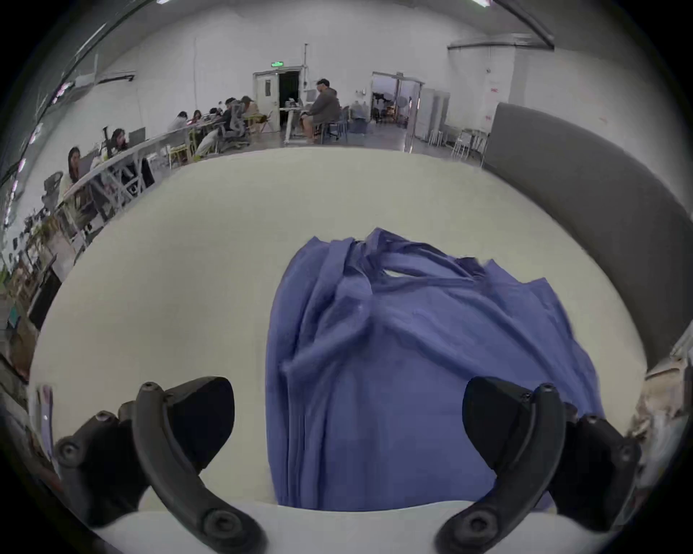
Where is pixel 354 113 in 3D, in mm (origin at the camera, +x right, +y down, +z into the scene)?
(231, -4660, 4636)

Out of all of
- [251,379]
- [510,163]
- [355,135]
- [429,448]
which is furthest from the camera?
[355,135]

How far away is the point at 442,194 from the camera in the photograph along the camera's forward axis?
0.560m

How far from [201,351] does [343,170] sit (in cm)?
66.8

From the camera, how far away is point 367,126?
15.434 ft

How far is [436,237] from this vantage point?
37.9 centimetres

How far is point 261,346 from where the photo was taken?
209mm

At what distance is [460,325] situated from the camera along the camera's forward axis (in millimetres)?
229

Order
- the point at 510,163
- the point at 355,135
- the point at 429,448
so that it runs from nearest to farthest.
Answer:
the point at 429,448, the point at 510,163, the point at 355,135

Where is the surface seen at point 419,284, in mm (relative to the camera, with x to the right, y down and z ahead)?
(99, 9, 268)

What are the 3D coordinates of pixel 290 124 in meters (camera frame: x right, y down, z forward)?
(-1.065, -2.910, 3.110)

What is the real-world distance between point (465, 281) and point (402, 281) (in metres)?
0.100

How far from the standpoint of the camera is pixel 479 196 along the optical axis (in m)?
0.609

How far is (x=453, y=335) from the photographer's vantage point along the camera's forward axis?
21.9 cm

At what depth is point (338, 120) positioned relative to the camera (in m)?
3.028

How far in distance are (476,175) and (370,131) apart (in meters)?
5.515

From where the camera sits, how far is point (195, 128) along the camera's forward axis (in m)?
2.694

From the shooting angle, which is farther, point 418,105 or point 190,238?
point 418,105

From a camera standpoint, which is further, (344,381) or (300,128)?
(300,128)

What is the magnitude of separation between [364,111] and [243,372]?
21.871 ft

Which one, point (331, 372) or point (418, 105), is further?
point (418, 105)

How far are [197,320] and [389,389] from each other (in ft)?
0.816

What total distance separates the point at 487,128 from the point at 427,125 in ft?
9.189
